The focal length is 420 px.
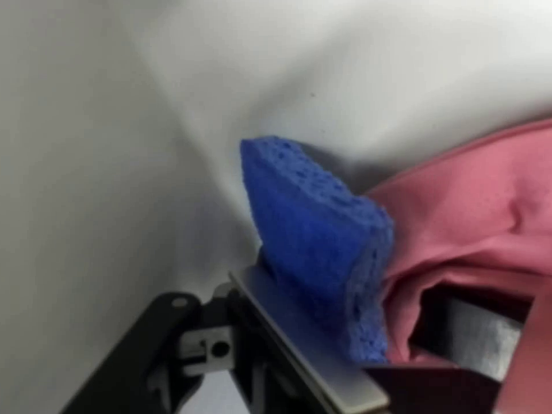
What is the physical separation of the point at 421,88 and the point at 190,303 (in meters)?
0.085

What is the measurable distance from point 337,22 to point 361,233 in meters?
0.057

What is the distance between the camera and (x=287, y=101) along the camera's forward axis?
13.3 cm

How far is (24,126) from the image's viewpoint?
0.108 metres

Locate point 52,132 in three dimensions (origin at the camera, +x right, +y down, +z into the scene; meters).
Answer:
(-0.062, -0.021, 0.114)

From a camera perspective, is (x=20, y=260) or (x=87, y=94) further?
(x=87, y=94)

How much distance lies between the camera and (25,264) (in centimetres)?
10.5

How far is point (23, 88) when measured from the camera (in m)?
0.109

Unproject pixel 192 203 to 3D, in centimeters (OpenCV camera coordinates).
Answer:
(-3.1, -0.1, 15.5)

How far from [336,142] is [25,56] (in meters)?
0.092

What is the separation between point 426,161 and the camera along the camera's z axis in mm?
129

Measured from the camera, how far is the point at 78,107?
0.122 m

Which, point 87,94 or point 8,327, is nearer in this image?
point 8,327

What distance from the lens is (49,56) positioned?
4.56 inches

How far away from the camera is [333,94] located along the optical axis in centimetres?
12.6

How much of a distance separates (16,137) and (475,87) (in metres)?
0.119

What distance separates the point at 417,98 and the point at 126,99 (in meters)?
0.090

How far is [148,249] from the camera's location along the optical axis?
0.137 meters

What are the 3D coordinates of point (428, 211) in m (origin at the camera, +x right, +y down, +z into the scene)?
(0.043, 0.001, 0.120)

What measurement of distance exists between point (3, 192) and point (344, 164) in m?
0.098
